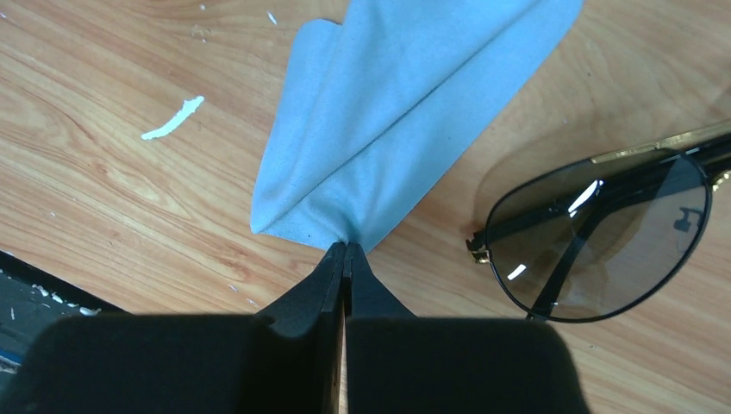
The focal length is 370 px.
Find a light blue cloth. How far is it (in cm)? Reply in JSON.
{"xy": [404, 78], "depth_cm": 12.0}
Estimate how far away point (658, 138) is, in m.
0.12
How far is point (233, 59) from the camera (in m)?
0.13
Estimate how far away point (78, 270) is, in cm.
18.4
